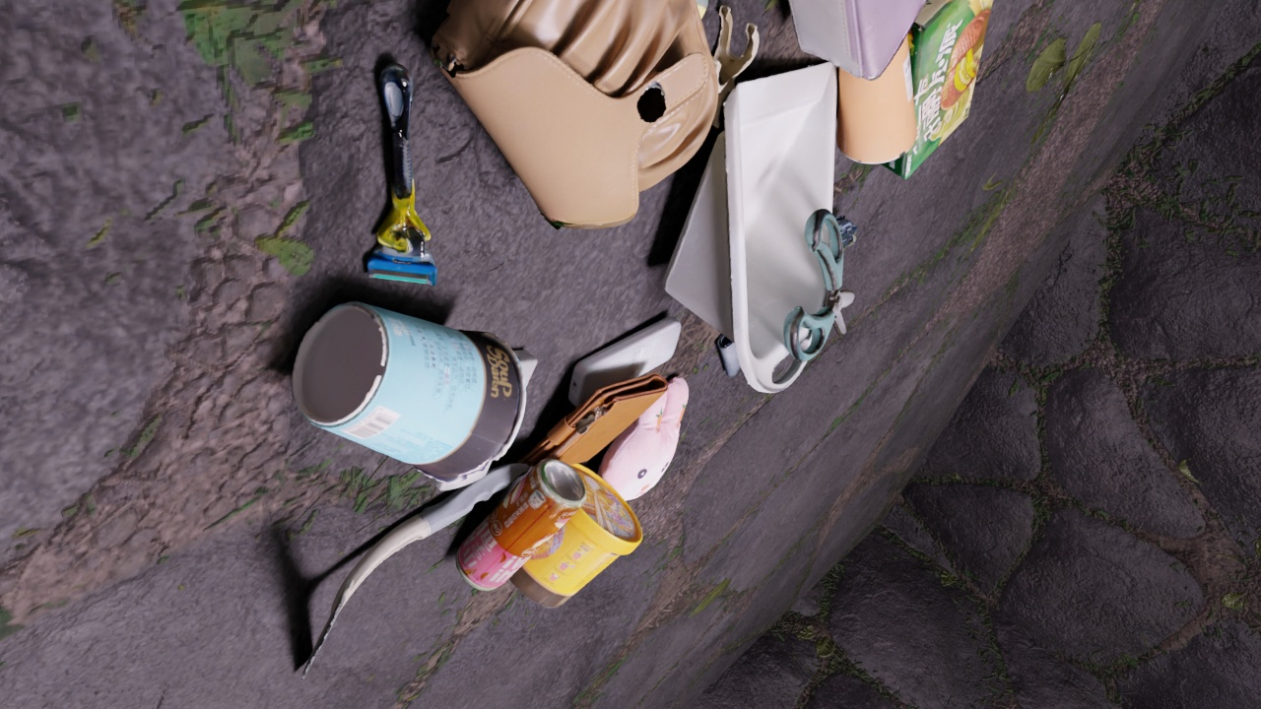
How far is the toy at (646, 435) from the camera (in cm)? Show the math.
Edges: (688, 386), (603, 479)
Real size ~ 14.2 cm
Apparent size = sqrt((688 - 603)**2 + (479 - 386)**2) = 126 px
Focal length ~ 900 px
Distance = focal length * real size / apparent size = 900 * 14.2 / 126 = 101.4 cm
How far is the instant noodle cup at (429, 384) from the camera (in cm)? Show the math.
Edges: (305, 333), (515, 437)
Real size ~ 15.1 cm
Apparent size = sqrt((515 - 305)**2 + (437 - 333)**2) = 234 px
Distance = focal length * real size / apparent size = 900 * 15.1 / 234 = 58.1 cm
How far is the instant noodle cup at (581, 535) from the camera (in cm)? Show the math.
Edges: (606, 482), (540, 605)
Real size ~ 14.5 cm
Apparent size = sqrt((606 - 540)**2 + (605 - 482)**2) = 140 px
Distance = focal length * real size / apparent size = 900 * 14.5 / 140 = 93.2 cm
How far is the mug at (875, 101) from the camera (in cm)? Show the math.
Edges: (900, 44), (909, 149)
Real size ~ 10.0 cm
Apparent size = sqrt((909 - 900)**2 + (149 - 44)**2) = 105 px
Distance = focal length * real size / apparent size = 900 * 10.0 / 105 = 85.7 cm
